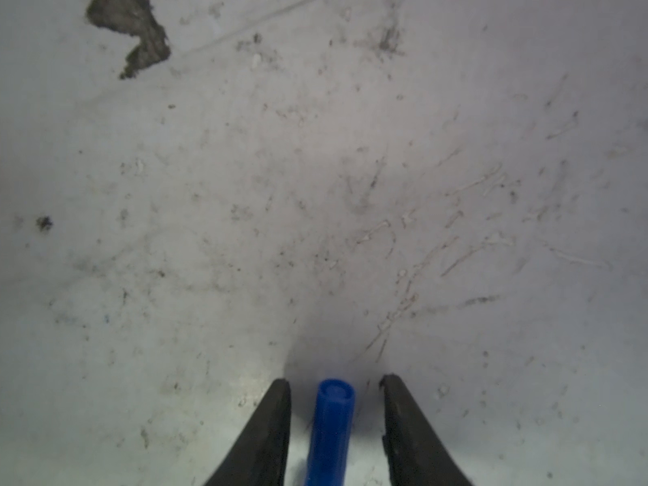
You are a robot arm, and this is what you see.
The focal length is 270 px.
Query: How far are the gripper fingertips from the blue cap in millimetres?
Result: About 9 mm.
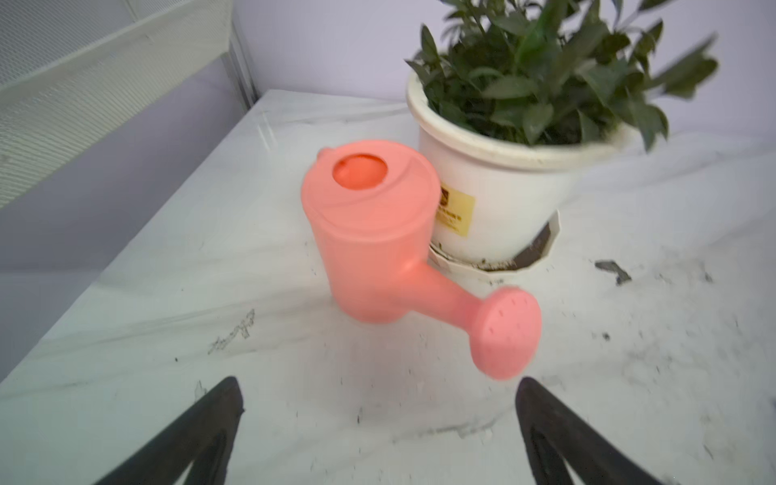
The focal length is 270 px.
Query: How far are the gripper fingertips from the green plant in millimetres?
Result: About 164 mm.
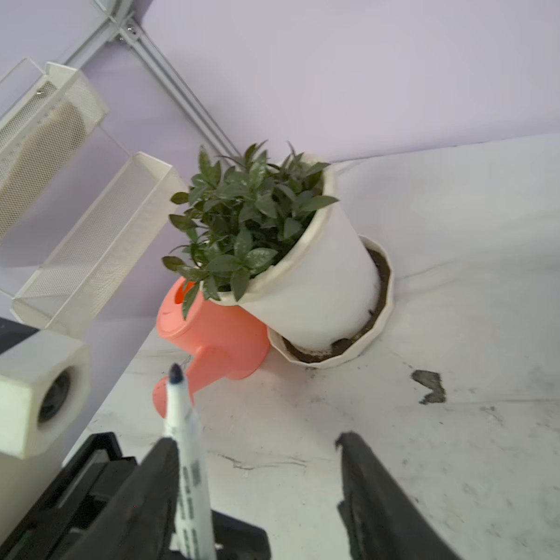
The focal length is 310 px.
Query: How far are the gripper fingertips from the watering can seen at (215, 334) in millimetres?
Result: About 266 mm.
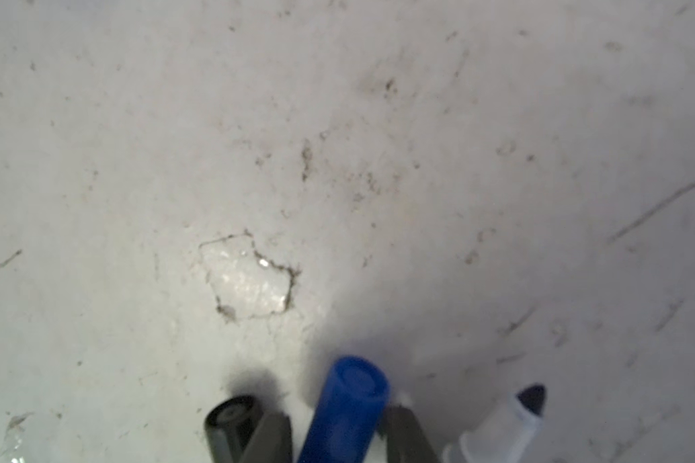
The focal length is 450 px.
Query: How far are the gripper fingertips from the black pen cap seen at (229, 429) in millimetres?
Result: About 24 mm.
